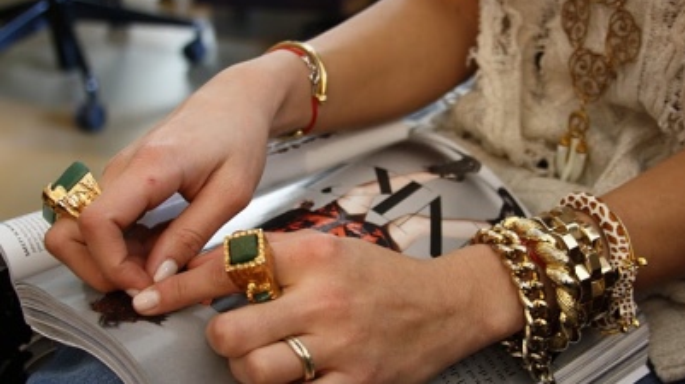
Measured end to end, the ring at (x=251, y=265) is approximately 1.4 inches.
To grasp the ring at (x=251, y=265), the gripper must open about 0.9 inches.
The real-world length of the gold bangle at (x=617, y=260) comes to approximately 3.0 inches.
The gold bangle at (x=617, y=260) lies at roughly 24.9 inches from the camera.
